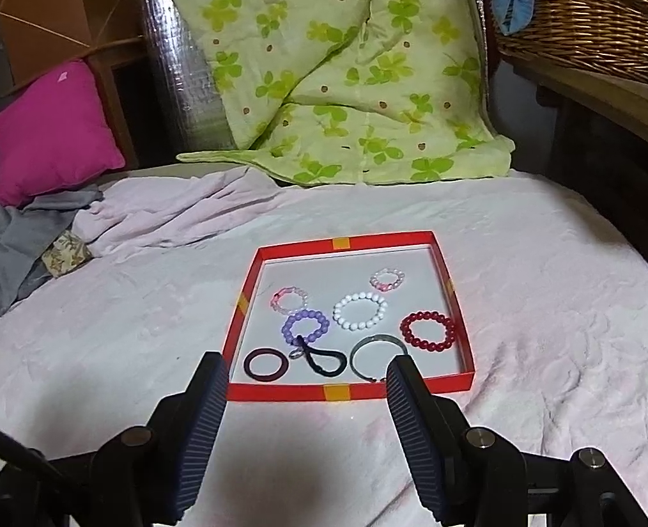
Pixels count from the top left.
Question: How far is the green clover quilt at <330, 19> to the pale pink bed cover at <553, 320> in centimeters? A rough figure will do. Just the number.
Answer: 88

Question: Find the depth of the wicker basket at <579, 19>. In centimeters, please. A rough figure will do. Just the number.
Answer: 51

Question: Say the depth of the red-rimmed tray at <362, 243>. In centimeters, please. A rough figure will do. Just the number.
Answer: 59

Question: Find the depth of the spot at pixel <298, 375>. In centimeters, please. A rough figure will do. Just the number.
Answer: 42

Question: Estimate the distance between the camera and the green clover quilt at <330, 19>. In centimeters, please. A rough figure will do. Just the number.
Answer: 88

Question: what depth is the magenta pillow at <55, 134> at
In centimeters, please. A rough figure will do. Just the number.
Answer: 80

